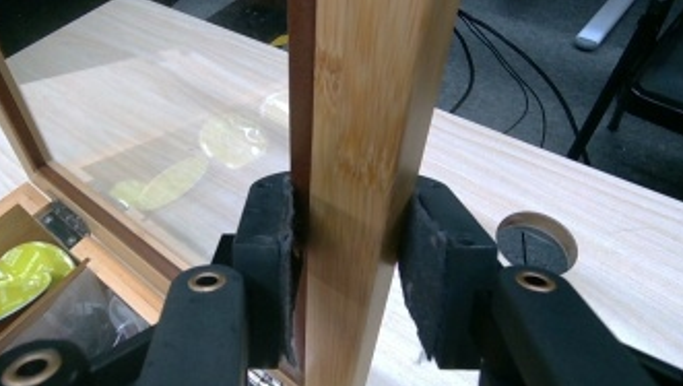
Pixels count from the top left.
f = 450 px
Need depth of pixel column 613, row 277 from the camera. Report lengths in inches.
11.5 inches
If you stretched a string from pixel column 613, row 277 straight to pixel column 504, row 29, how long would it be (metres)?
1.445 metres
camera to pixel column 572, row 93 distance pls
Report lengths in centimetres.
133.7 centimetres
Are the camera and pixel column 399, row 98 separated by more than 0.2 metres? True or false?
False
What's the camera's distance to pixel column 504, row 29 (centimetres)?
154.6 centimetres
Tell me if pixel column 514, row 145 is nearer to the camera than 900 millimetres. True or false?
True
